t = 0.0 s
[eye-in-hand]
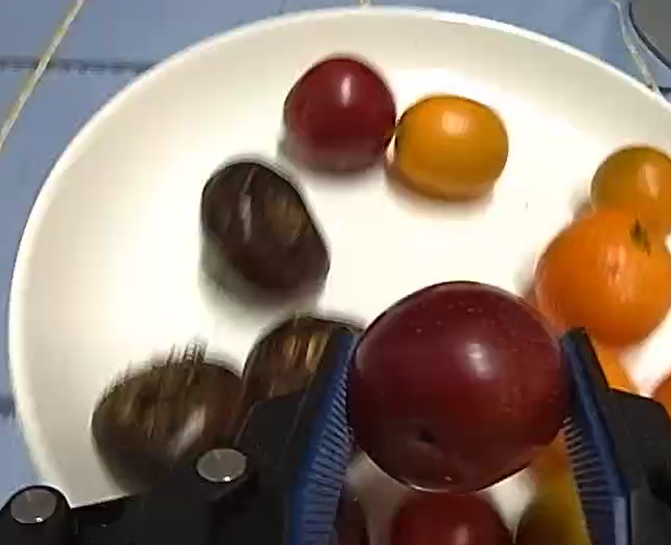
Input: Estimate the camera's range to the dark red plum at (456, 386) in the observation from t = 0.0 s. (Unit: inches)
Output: 3.9 inches
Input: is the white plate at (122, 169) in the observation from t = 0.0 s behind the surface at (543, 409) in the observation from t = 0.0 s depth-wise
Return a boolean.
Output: true
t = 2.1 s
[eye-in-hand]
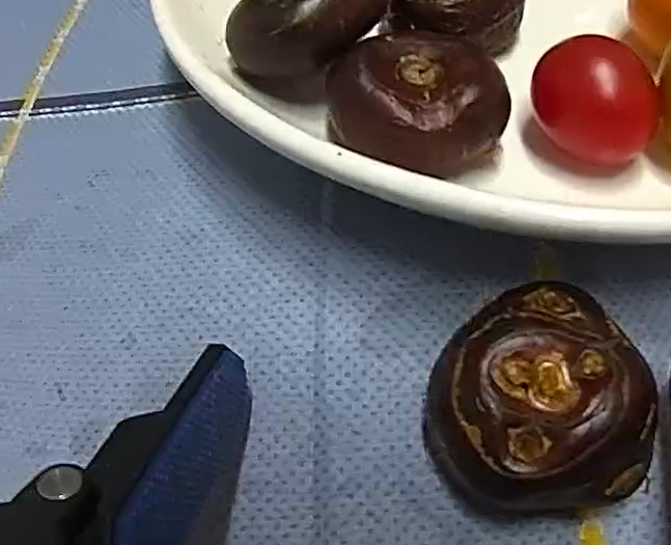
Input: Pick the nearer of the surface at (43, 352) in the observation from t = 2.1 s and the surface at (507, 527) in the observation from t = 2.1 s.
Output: the surface at (507, 527) in the observation from t = 2.1 s
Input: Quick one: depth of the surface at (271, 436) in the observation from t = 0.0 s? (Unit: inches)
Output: 3.7 inches
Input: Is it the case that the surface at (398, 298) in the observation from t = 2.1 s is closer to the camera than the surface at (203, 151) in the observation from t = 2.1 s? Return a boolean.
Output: true
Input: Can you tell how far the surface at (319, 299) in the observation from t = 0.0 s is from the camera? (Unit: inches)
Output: 8.0 inches
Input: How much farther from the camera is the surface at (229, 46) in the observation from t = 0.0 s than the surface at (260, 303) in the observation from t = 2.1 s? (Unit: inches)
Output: 3.4 inches
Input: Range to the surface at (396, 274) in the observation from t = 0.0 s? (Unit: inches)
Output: 8.4 inches
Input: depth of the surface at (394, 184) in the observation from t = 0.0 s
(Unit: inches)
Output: 9.2 inches
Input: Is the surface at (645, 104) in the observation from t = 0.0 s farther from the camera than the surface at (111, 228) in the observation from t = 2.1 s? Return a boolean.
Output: true
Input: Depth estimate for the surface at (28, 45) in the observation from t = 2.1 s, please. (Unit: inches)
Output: 8.5 inches
